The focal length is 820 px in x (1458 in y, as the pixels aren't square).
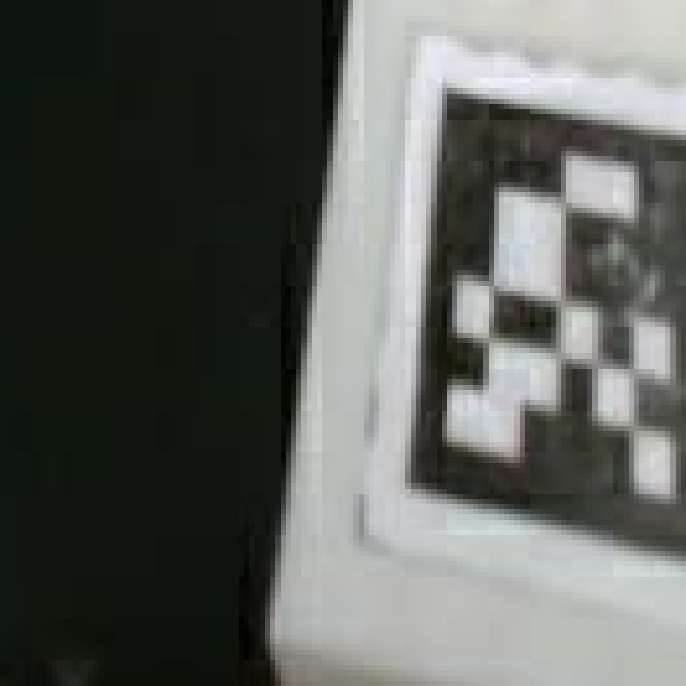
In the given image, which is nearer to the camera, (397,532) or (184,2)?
(397,532)

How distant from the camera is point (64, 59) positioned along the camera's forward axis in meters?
0.177

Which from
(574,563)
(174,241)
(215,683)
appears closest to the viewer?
(574,563)

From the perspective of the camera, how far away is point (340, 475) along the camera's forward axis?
0.057 metres

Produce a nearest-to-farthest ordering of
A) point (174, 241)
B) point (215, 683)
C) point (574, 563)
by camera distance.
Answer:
1. point (574, 563)
2. point (215, 683)
3. point (174, 241)

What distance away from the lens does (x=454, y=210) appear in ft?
0.204

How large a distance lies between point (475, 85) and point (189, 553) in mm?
91

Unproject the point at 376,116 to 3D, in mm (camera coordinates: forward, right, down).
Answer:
(65, 3, -10)

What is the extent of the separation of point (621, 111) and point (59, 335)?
12.0cm

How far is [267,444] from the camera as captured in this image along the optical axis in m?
0.147

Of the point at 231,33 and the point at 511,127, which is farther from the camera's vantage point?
the point at 231,33

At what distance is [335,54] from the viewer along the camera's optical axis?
0.566ft

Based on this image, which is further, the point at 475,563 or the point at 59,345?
the point at 59,345

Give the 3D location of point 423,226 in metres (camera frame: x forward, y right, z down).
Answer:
(0.062, 0.006, -0.005)

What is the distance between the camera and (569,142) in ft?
0.206

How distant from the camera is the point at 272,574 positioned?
0.460 ft

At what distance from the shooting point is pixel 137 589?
0.141m

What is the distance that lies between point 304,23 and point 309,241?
32 mm

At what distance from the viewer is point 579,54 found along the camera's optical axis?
0.214 feet

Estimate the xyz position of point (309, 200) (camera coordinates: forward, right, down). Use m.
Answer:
(0.162, -0.007, -0.016)

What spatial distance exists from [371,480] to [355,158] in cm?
1.6

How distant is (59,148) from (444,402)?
13.2 cm
